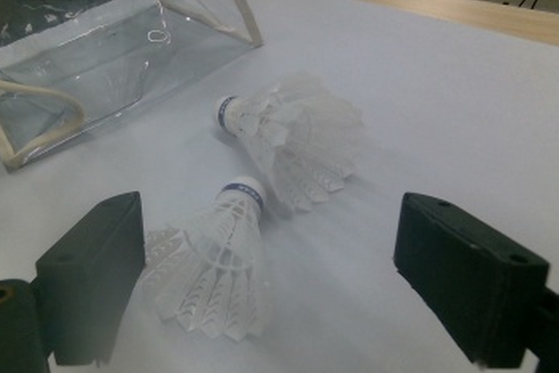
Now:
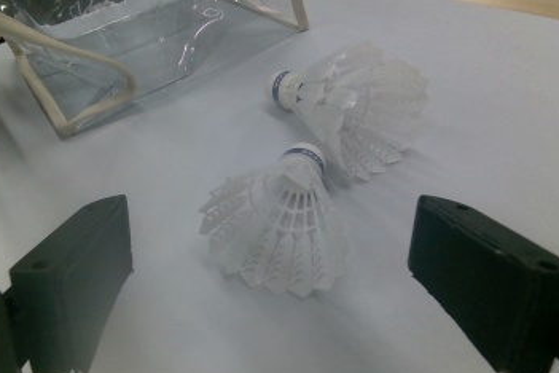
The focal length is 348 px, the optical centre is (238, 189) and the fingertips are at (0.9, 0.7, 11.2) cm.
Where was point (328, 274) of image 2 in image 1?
[260, 318]
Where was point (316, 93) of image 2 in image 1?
[252, 126]
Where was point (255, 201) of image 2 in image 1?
[193, 241]
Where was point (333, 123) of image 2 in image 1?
[268, 158]
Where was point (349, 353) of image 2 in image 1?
out of view
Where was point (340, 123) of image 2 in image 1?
[272, 159]
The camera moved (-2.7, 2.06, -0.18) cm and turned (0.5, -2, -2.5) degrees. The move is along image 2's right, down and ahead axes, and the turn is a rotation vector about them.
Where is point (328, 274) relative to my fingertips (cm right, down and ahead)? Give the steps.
In image 1: (260, 318)
Lens distortion: small
Without the rotation = (260, 318) rotated by (-0.5, 2, 2.5) degrees = (267, 323)
Disparity in x = 267 - 328 = -61 px
Pixels from centre = 267 - 238 = 29 px
Depth = (focal length * move right - pixels from centre * move ahead) / disparity = (348 * (-2.7) - 29 * (-0.18)) / (-61) = (-939.6 - (-5.22)) / (-61) = -934.38 / (-61) = 15.3 cm
Right of the camera = (x - centre x) * depth / focal length = (328 - 238) * 15.3 / 348 = 4.0 cm
Down from the camera = (y - centre y) * depth / focal length = (274 - 189) * 15.3 / 348 = 3.7 cm
Offset = (right, down, depth) - fingertips = (4.0, 3.7, 15.3) - (0.9, 0.7, 11.2) = (3.1, 3.0, 4.1) cm
Is that point where the fingertips would close? no
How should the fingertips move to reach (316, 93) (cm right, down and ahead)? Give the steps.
In image 1: (252, 126)
Lens distortion: small
Without the rotation = (252, 126) rotated by (-0.5, 2, 2.5) degrees = (267, 130)
Disparity in x = 267 - 316 = -49 px
Pixels from centre = 267 - 238 = 29 px
Depth = (focal length * move right - pixels from centre * move ahead) / disparity = (348 * (-2.7) - 29 * (-0.18)) / (-49) = (-939.6 - (-5.22)) / (-49) = -934.38 / (-49) = 19.1 cm
Right of the camera = (x - centre x) * depth / focal length = (316 - 238) * 19.1 / 348 = 4.3 cm
Down from the camera = (y - centre y) * depth / focal length = (93 - 189) * 19.1 / 348 = -5.3 cm
Offset = (right, down, depth) - fingertips = (4.3, -5.3, 19.1) - (0.9, 0.7, 11.2) = (3.4, -6.0, 7.9) cm
Is that point where the fingertips would close? no
